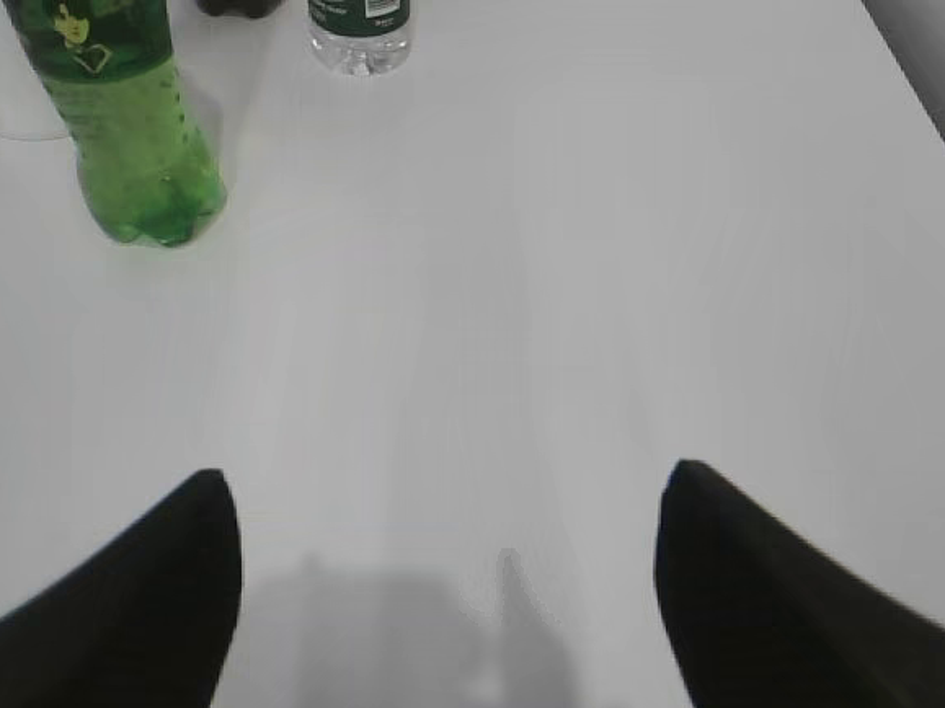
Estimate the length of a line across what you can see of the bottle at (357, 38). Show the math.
Physical span ≈ 5.0 cm
Endpoints: (312, 38), (408, 38)
Span in pixels = 408 − 312 = 96 px
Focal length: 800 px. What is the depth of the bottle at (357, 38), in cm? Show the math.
Distance = focal length × physical span / span in pixels = 800 × 5.0 / 96 = 41.7 cm
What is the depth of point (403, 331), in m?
0.340
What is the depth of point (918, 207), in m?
0.391
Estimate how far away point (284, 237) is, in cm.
36.4
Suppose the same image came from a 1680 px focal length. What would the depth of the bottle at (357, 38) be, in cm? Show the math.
Distance = focal length × physical span / span in pixels = 1680 × 5.0 / 96 = 87.5 cm
